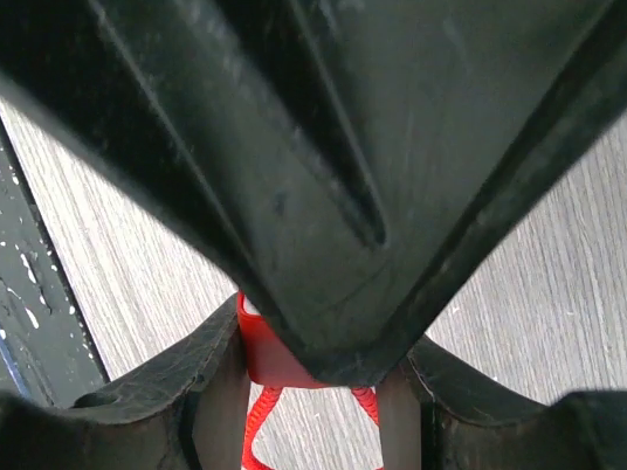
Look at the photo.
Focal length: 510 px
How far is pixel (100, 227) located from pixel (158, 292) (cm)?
Straight line: 4.9 centimetres.
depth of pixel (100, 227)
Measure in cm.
The camera is 28.8 centimetres from pixel (100, 227).
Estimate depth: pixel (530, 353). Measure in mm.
Somewhere near 257 millimetres.
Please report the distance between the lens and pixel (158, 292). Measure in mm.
Depth: 292 millimetres.
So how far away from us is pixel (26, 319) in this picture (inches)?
I'd say 12.4 inches.
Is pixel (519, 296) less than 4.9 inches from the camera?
no
